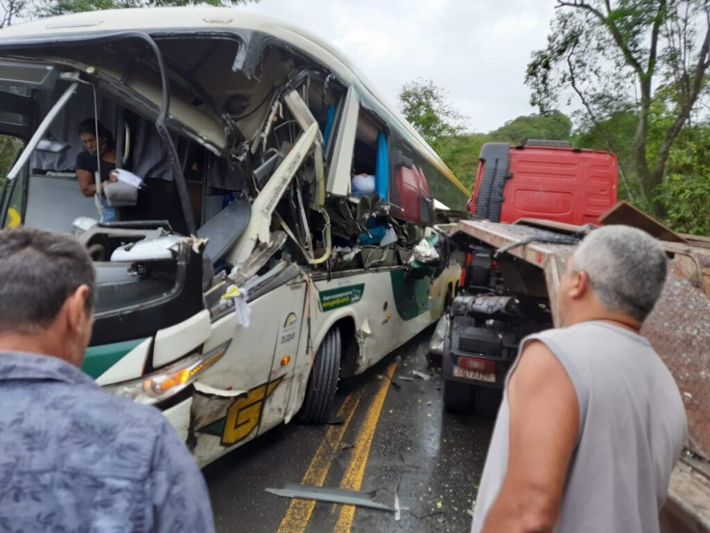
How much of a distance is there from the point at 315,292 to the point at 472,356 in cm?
141

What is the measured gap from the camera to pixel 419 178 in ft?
20.3

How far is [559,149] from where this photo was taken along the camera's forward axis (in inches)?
234

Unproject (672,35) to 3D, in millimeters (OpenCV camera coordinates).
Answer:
(6392, -4660, 9133)

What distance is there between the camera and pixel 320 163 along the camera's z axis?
139 inches

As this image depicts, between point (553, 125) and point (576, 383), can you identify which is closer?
point (576, 383)

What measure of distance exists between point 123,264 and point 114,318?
43 cm

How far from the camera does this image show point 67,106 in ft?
11.6

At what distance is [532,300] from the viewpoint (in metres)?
4.09

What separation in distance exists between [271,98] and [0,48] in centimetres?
159

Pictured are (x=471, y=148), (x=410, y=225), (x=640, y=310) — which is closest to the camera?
(x=640, y=310)

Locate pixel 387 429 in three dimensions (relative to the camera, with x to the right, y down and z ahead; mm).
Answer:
(296, 1469, 4078)

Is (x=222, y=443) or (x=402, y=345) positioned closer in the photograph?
(x=222, y=443)

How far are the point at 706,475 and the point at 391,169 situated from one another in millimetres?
3976

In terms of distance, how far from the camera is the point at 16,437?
0.77 meters

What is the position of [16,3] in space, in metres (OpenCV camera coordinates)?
(-8.12, -6.32, 10.88)

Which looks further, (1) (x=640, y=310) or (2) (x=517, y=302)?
(2) (x=517, y=302)

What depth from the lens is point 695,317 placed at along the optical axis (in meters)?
1.93

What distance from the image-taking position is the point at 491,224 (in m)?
3.93

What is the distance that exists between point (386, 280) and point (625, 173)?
10417 millimetres

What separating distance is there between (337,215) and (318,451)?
6.63ft

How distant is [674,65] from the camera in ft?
30.6

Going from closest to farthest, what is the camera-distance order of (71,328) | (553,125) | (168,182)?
1. (71,328)
2. (168,182)
3. (553,125)
